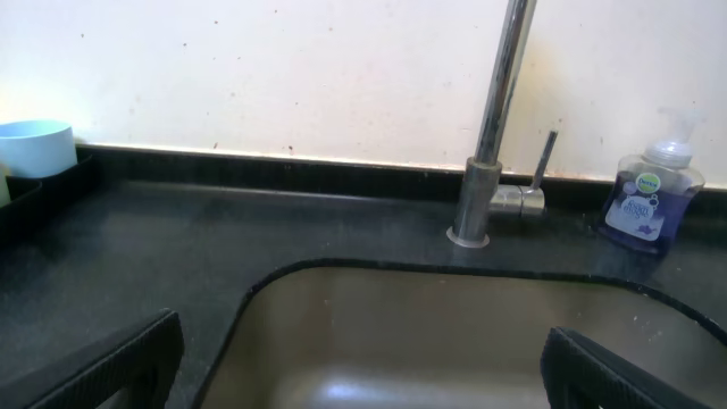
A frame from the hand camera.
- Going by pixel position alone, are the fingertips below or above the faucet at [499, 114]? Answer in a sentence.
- The fingertips appear below the faucet at [499, 114] in the image.
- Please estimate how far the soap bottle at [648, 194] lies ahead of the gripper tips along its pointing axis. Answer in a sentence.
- Measured along the approach axis, the fingertips are short of the soap bottle at [648, 194] by 30.3 cm.
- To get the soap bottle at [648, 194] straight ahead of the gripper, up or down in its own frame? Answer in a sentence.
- In the tool frame, pointing straight at the soap bottle at [648, 194] requires the gripper to move down.
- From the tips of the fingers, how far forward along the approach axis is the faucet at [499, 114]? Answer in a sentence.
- The faucet at [499, 114] lies ahead of the gripper tips, along the gripper axis, by 29.2 cm.
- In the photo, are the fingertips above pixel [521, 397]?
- Yes.
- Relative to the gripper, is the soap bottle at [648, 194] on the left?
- No
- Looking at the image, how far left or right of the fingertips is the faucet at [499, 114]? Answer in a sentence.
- Compared with the fingertips, the faucet at [499, 114] sits off to the side by 12.7 cm to the right.
